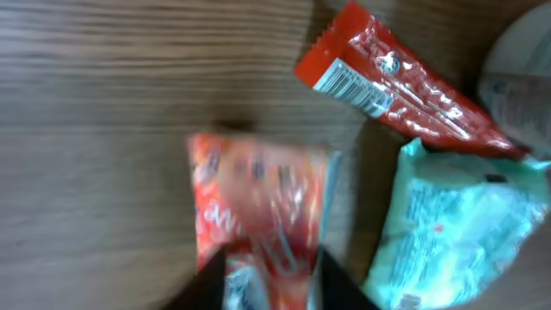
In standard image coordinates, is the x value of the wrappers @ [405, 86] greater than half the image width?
yes
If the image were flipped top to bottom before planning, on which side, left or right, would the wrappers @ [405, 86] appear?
right
